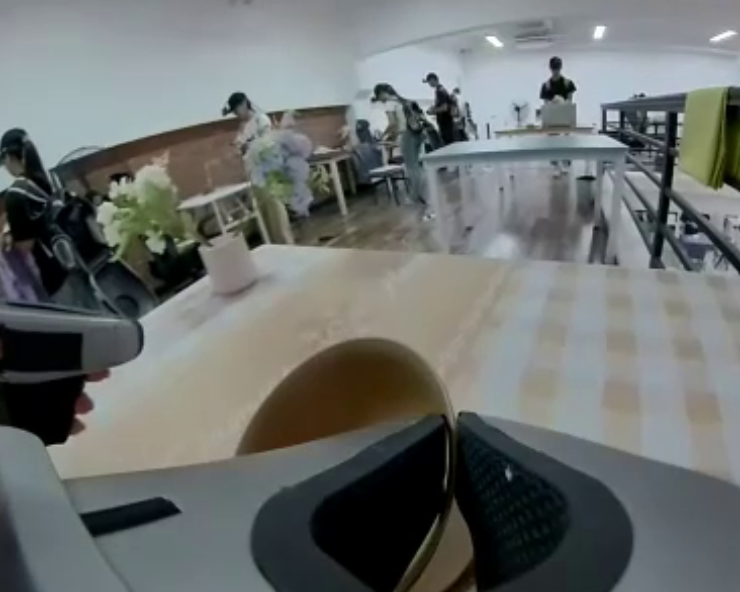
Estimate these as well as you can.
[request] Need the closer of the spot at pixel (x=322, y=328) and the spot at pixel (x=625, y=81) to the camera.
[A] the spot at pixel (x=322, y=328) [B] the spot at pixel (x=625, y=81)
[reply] A
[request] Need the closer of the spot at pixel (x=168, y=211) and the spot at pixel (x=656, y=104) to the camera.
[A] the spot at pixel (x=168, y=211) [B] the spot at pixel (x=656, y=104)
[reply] A
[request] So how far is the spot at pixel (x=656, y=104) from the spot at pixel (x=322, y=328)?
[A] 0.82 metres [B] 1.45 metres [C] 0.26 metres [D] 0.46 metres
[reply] B
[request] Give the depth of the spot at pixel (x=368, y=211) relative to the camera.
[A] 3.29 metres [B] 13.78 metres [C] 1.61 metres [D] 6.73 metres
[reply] A
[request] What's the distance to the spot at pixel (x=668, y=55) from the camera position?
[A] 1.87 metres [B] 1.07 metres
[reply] A
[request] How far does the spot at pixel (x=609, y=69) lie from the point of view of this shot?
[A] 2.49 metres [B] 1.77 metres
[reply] A
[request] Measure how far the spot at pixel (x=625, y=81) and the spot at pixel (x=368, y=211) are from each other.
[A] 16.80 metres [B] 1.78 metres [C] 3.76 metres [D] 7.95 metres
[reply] C
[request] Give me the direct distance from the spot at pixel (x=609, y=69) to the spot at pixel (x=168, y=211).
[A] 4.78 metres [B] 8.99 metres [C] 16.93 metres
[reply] A
